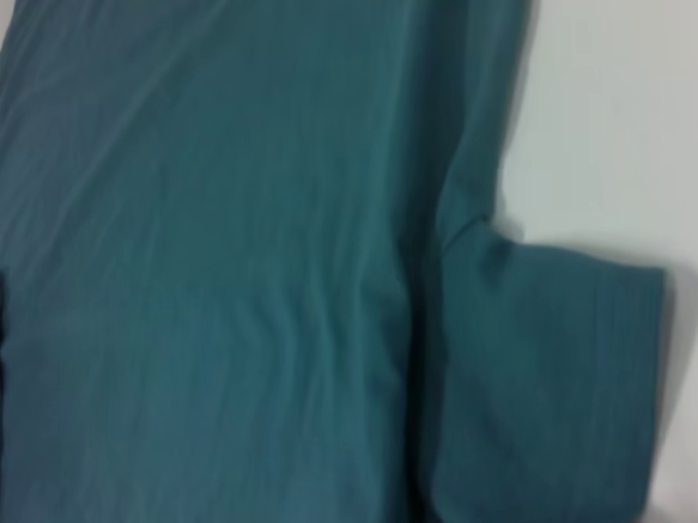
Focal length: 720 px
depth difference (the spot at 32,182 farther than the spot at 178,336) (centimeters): 16.4
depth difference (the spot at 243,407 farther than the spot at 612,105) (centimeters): 7.0
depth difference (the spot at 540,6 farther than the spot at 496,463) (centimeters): 4.9
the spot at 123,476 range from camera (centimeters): 37.3
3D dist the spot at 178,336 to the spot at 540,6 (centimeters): 23.5
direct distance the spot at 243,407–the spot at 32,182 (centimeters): 30.8
